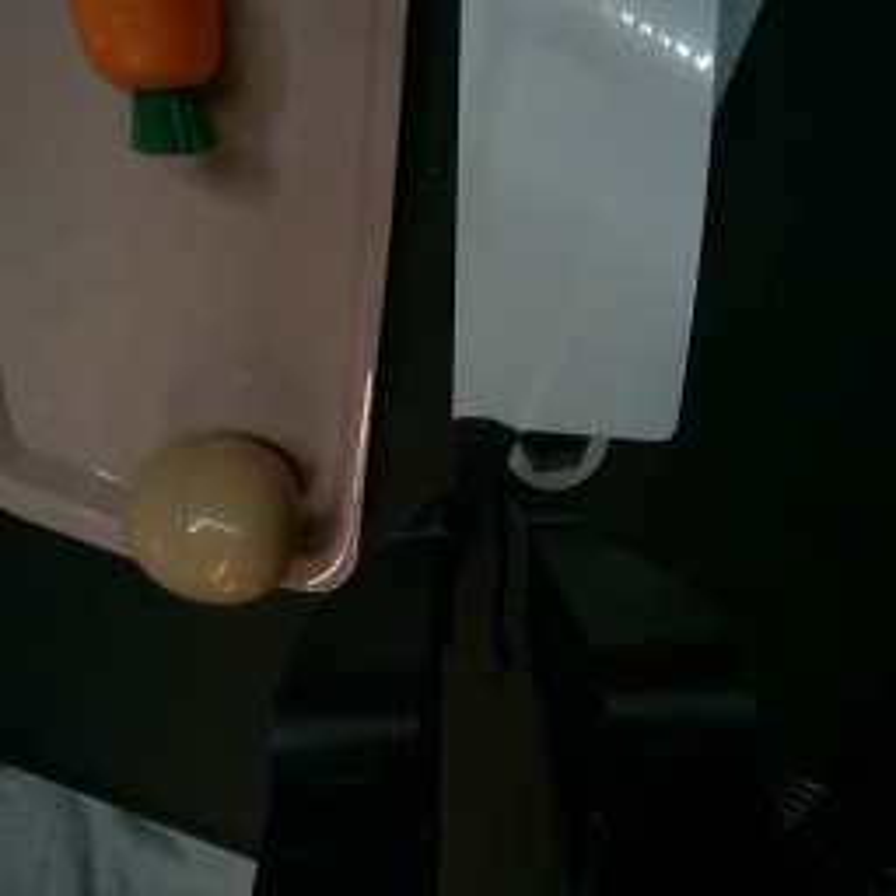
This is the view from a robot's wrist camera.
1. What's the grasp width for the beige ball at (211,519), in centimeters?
5.3 centimeters
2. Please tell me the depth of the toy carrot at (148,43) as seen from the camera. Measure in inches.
4.9 inches
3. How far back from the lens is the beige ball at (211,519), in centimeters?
16.3 centimeters
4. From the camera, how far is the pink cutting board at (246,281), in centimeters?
16.9 centimeters
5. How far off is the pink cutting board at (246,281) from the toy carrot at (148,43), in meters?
0.054 meters
